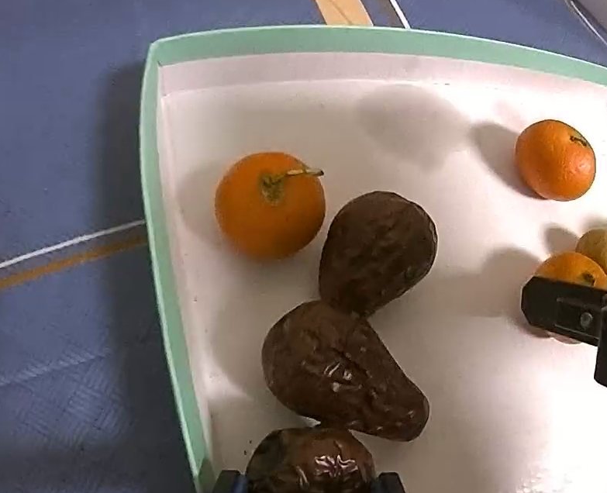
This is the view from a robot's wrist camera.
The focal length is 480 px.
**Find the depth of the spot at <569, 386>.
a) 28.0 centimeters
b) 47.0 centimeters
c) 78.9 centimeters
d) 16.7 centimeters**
d

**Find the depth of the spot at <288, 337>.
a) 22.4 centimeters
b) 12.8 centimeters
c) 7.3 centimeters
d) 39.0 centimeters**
b

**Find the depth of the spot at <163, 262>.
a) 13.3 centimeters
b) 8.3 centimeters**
a

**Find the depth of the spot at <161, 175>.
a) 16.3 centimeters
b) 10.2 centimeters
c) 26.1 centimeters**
a

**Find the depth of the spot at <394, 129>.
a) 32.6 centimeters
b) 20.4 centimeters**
b

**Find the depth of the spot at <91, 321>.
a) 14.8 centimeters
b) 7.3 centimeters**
a

